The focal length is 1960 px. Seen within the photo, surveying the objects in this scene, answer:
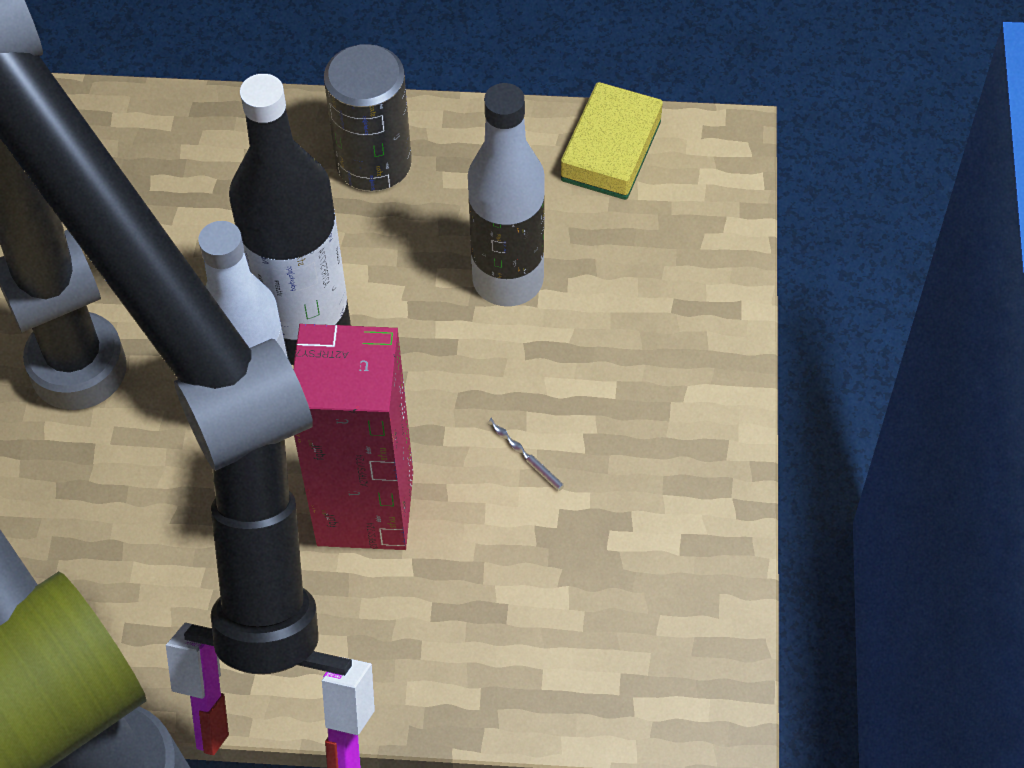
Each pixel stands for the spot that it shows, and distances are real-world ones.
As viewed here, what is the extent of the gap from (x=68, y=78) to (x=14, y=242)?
44.9 cm

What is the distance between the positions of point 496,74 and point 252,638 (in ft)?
5.531

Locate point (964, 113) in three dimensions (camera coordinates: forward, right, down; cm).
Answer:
(275.5, 63.6, -38.0)

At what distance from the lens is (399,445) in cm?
141.9

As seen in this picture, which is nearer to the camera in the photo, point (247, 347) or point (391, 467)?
point (247, 347)

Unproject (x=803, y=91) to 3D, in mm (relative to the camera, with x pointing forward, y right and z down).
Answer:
(2778, 413, -415)

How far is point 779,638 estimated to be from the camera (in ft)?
7.673

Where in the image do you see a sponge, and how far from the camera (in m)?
[611, 140], 1.682 m

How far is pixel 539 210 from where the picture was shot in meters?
1.541

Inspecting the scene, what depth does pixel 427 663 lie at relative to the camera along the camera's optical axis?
1463 mm

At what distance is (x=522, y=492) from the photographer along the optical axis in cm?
153.7

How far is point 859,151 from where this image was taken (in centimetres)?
272.1

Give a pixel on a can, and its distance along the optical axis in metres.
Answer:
(368,117), 1.603 metres

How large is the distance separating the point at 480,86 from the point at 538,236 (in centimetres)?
126.0

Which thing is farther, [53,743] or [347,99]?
[347,99]

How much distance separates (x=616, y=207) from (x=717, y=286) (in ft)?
0.382

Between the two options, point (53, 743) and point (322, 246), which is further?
point (322, 246)

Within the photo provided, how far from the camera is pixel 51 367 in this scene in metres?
1.561

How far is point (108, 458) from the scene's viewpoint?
1557 millimetres
